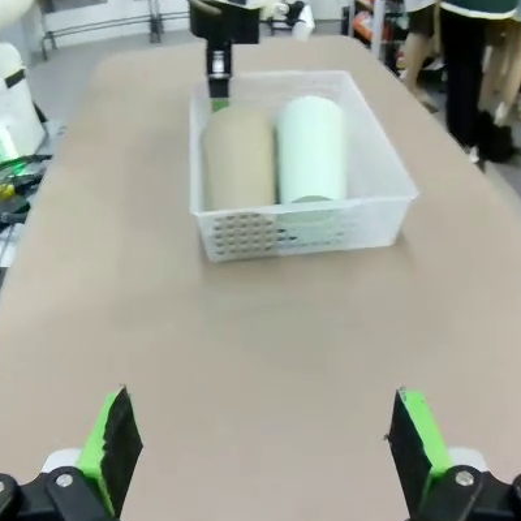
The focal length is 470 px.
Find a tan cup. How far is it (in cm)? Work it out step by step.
Position in the image: (239, 156)
Endpoints: (204, 157), (274, 155)
Span in pixels = √((274 − 204)² + (157 − 155)²) = 70 px
Physical span ≈ 7.3 cm
Distance from the camera = focal length × physical span ÷ span in pixels = 470 × 7.3 ÷ 70 = 49.0 cm
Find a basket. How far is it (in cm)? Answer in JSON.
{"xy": [300, 228], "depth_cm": 44.0}
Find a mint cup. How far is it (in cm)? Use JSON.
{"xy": [310, 150], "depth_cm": 47.8}
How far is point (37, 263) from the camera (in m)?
0.471
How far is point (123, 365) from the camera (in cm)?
38.1
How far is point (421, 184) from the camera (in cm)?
56.5
